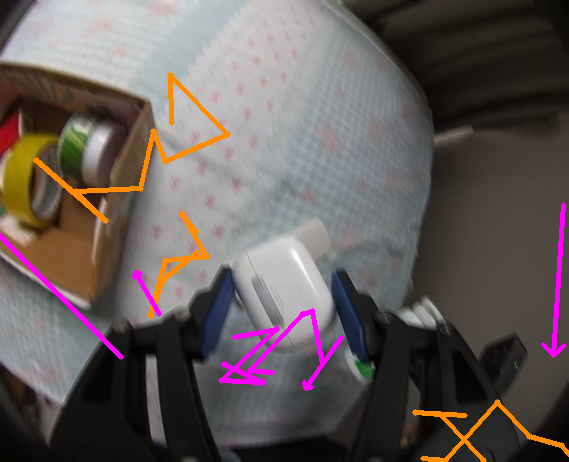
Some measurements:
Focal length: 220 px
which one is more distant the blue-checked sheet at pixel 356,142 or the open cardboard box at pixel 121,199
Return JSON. {"answer": "blue-checked sheet"}
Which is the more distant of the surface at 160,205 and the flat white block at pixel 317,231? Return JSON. {"answer": "flat white block at pixel 317,231"}
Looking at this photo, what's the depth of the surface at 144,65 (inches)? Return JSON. {"answer_in": 7.7}
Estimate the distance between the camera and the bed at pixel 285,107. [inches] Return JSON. {"answer_in": 11.4}
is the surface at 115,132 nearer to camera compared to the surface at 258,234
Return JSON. {"answer": true}
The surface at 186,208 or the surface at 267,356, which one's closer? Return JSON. {"answer": "surface at 186,208"}
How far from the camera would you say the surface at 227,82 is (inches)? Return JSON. {"answer_in": 9.9}
